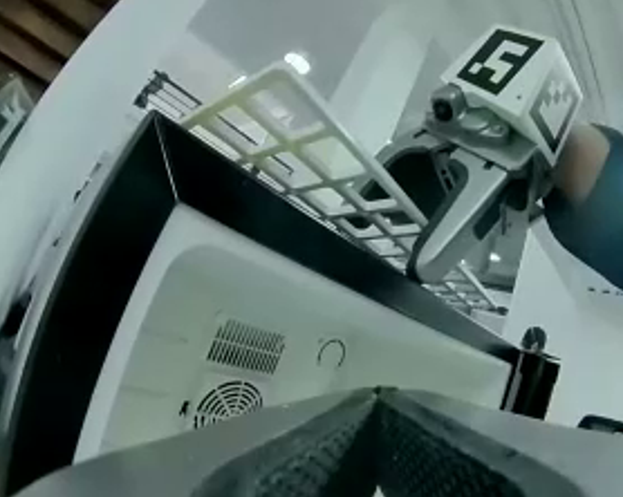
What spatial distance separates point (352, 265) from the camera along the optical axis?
0.519 feet

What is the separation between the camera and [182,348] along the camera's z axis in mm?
326

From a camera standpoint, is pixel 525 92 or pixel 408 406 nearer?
pixel 408 406

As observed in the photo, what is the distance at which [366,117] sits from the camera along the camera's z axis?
125.0cm

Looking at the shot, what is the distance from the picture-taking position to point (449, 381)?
1.216 ft

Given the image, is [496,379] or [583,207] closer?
[583,207]

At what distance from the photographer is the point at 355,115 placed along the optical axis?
121.8 centimetres

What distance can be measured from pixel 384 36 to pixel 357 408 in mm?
1664

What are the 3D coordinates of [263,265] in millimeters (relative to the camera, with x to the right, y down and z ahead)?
(-18, 6, 130)

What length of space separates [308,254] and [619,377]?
19.224 ft

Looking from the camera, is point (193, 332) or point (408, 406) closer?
point (408, 406)

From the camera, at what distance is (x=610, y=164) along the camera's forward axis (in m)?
0.20

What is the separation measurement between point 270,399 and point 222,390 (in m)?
0.07

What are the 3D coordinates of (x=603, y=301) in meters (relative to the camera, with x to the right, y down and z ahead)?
(4.420, 0.893, 4.015)

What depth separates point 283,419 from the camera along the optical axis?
93mm

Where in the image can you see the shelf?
(296,142)

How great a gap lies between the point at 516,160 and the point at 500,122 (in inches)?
1.19

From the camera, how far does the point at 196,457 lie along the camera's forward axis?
0.07 metres
